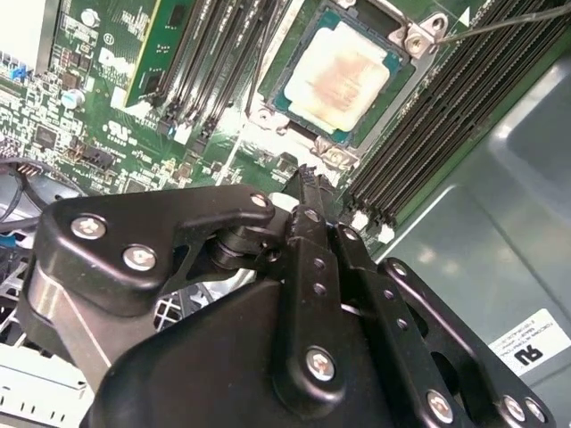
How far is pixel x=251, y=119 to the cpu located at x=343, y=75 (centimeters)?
Approximately 5.4 centimetres.
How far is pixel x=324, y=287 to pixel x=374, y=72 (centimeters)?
Approximately 13.2 centimetres.
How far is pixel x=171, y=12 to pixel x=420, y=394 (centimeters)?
Approximately 16.4 centimetres.
